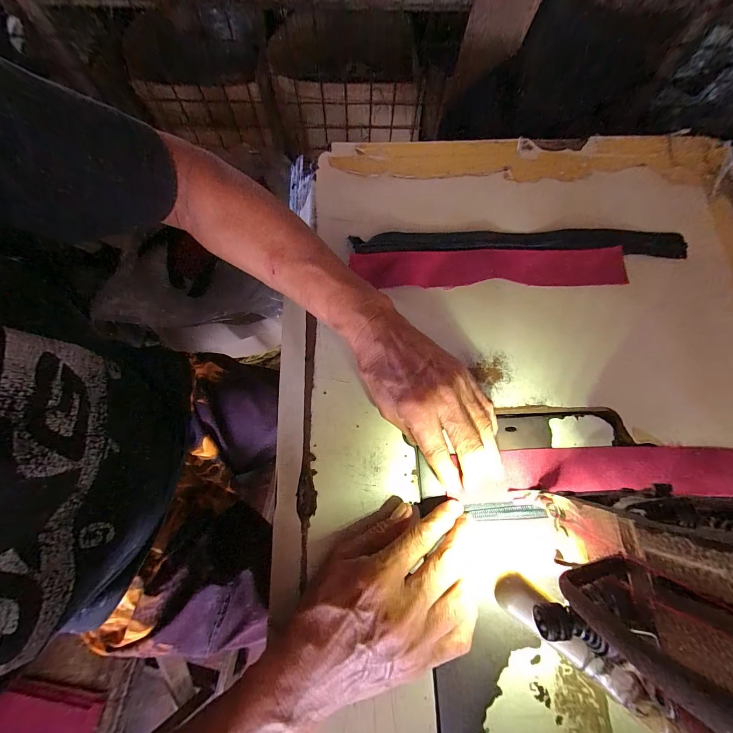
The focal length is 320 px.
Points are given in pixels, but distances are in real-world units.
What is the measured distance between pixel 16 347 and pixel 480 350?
345mm

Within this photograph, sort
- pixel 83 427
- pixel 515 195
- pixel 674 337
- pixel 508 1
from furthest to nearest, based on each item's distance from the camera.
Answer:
pixel 508 1, pixel 515 195, pixel 674 337, pixel 83 427

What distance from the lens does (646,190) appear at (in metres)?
0.35

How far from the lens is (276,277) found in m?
0.27

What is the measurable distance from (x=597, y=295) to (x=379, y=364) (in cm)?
23.9

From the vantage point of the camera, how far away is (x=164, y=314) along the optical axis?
70.9 centimetres

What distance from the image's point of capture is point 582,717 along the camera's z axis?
224mm

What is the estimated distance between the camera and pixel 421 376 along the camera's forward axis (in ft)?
0.75

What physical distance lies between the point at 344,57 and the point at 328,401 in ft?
2.84

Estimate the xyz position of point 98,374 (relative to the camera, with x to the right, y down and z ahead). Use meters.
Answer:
(-0.234, 0.007, 0.278)

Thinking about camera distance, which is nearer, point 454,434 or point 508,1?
point 454,434

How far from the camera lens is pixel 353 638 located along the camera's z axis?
18.9cm

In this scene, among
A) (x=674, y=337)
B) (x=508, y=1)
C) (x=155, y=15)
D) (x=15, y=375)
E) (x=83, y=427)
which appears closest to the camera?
(x=15, y=375)

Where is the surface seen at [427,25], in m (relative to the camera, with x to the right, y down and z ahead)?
(0.124, -0.695, 0.648)

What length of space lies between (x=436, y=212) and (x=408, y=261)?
0.07m

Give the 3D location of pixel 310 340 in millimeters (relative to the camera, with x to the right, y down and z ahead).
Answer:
(-51, -23, 291)

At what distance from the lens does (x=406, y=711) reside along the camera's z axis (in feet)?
0.73

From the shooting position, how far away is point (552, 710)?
0.23 m

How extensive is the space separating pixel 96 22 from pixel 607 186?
0.99m

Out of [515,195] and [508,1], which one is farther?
[508,1]

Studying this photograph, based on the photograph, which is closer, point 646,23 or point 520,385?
point 520,385

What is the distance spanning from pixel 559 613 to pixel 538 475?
5.67 inches

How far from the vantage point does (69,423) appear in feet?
0.81
